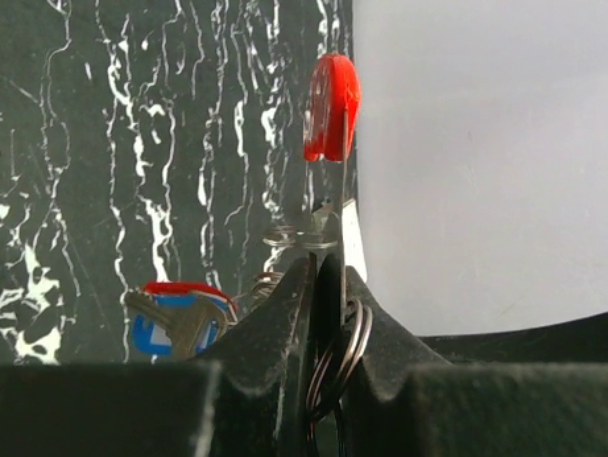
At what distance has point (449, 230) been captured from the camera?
0.722 m

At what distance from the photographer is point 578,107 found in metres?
0.641

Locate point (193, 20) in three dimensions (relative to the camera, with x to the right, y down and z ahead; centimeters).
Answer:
(-9.2, -17.4, 42.9)

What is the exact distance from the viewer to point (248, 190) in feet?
1.628

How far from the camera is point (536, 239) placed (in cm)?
66.9

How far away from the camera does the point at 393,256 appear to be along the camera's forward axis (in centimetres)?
76.1

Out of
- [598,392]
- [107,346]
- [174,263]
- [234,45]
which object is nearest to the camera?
[598,392]

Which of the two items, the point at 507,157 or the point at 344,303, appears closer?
the point at 344,303

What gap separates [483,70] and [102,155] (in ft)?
1.795

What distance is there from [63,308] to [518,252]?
1.846ft

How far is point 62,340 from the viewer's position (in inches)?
12.57

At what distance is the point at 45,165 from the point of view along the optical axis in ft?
1.018

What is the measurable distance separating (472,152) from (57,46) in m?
0.547

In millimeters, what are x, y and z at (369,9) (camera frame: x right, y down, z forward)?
(102, -337, 778)

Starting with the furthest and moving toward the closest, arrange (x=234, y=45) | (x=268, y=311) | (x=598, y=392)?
(x=234, y=45), (x=268, y=311), (x=598, y=392)

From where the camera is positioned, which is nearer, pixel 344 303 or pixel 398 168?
pixel 344 303

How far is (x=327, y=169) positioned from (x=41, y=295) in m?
0.406

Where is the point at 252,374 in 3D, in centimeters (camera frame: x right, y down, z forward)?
(-0.7, 2.0, 7.3)

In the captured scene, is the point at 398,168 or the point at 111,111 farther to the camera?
the point at 398,168

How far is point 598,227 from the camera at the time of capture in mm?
633

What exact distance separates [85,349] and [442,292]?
51.8cm

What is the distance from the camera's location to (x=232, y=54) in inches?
18.84

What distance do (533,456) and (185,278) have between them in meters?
0.401
